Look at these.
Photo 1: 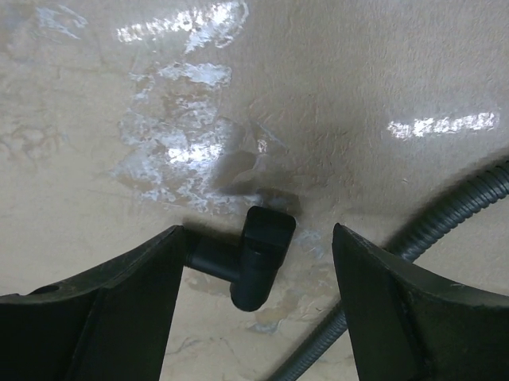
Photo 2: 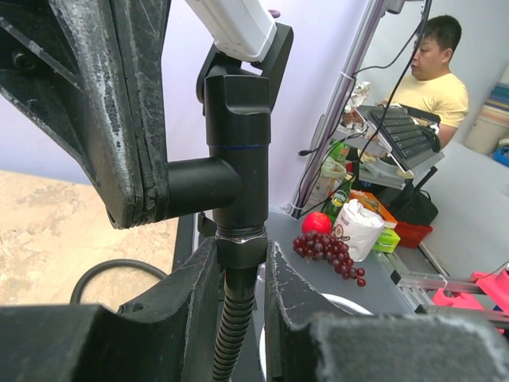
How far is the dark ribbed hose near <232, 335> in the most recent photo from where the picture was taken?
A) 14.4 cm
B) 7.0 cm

A

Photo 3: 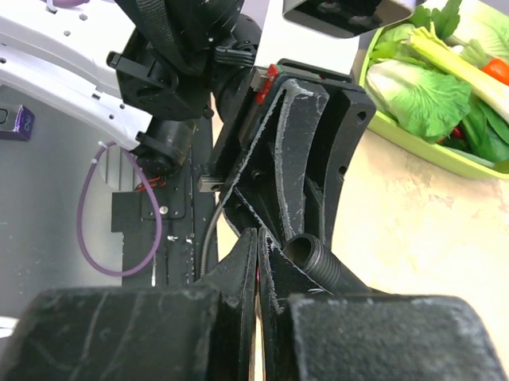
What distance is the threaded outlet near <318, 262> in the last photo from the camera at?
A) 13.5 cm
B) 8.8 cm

A

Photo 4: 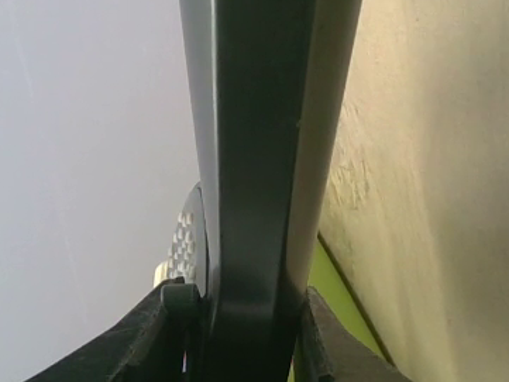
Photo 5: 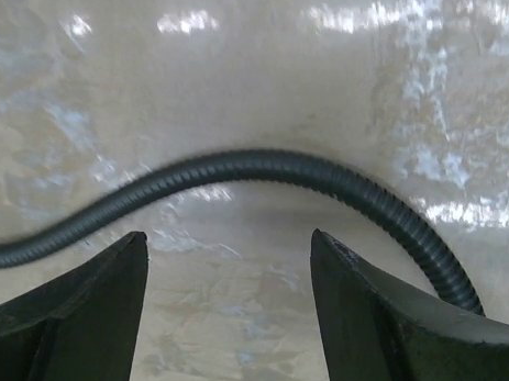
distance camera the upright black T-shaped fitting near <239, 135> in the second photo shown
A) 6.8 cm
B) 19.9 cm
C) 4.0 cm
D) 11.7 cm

D

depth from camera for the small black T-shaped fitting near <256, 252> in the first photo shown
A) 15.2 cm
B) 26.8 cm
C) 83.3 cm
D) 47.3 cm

A

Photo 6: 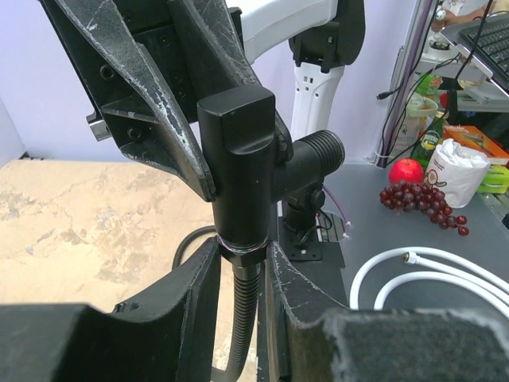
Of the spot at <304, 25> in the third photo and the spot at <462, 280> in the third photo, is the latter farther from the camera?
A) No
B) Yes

B

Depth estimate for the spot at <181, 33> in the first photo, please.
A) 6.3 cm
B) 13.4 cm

B

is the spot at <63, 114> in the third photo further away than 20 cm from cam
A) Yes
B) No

A

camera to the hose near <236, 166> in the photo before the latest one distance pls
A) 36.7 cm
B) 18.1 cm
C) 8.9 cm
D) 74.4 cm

B

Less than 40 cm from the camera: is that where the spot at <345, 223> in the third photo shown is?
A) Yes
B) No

B

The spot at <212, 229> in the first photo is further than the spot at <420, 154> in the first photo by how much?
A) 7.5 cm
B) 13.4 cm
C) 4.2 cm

C

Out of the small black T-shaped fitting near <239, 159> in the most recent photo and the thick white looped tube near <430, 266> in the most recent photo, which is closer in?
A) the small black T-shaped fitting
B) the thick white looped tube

A

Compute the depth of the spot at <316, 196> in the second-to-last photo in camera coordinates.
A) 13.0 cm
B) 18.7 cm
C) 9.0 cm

B

